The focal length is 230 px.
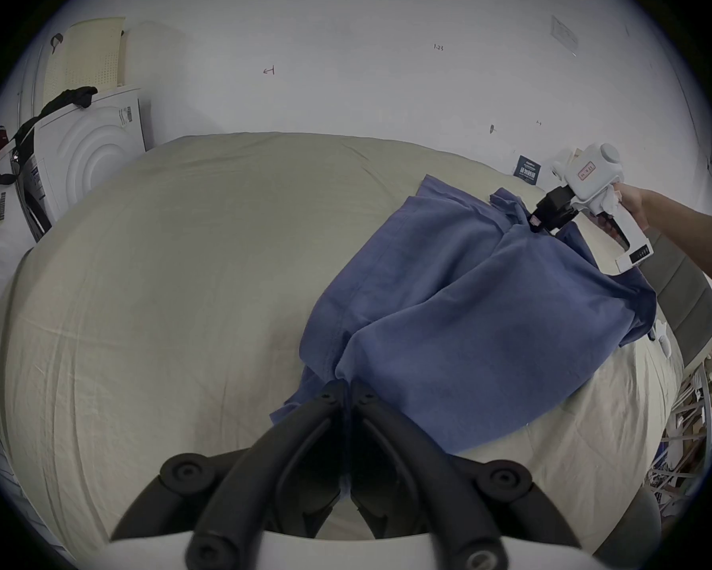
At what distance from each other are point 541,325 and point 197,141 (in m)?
0.98

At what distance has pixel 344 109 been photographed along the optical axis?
72.4cm

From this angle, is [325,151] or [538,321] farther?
[325,151]

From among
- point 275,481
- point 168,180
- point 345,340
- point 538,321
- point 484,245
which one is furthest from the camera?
point 168,180

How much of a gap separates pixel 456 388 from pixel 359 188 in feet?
0.96

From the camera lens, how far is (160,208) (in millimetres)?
233

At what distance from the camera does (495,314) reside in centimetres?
17.6

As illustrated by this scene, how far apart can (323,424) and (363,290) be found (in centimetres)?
11.4

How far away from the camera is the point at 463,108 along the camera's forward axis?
0.70m

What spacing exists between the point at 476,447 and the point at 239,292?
0.677ft

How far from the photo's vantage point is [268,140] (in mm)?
531

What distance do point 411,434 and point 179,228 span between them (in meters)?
0.29

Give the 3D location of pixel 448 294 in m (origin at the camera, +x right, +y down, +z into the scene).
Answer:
(0.075, 0.008, 0.173)

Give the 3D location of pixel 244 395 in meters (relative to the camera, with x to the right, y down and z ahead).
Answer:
(-0.064, 0.064, 0.111)

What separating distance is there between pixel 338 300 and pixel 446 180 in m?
0.43

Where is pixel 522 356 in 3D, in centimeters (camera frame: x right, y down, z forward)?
(14.1, 6.0, 15.2)

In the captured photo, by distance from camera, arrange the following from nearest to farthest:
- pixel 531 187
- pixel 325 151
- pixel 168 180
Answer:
pixel 168 180 → pixel 325 151 → pixel 531 187

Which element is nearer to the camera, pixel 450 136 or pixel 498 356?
pixel 498 356

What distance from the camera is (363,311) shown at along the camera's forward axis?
0.526 ft

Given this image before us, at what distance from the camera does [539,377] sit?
13.8cm

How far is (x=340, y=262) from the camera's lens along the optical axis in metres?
0.20

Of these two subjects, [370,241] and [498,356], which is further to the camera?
[370,241]

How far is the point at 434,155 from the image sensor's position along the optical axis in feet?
2.12
